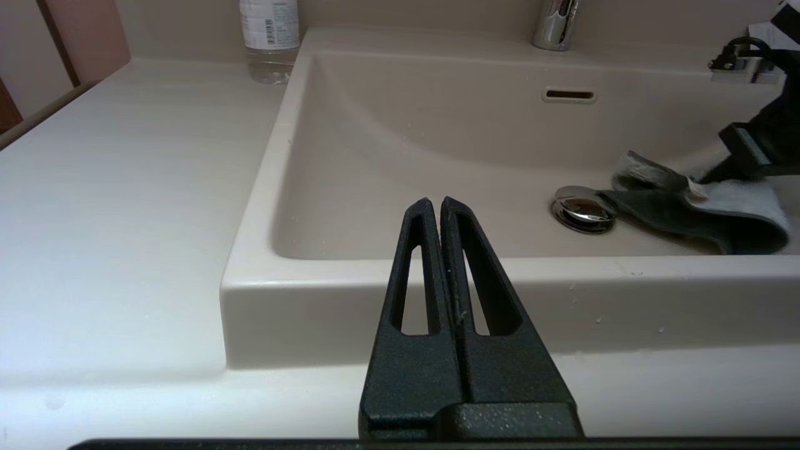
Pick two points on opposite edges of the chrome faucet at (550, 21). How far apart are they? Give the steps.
Actual size ~ 4.4 cm
Endpoints: (538, 19), (573, 27)
Apparent size = sqrt((573 - 538)**2 + (27 - 19)**2) = 36 px
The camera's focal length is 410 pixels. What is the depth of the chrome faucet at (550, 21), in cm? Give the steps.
Distance = focal length * actual size / apparent size = 410 * 4.4 / 36 = 50.1 cm
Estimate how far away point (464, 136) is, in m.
0.490
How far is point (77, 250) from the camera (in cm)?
26.5
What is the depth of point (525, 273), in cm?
18.5
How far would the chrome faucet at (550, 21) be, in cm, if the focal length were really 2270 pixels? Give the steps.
Distance = focal length * actual size / apparent size = 2270 * 4.4 / 36 = 277.4 cm
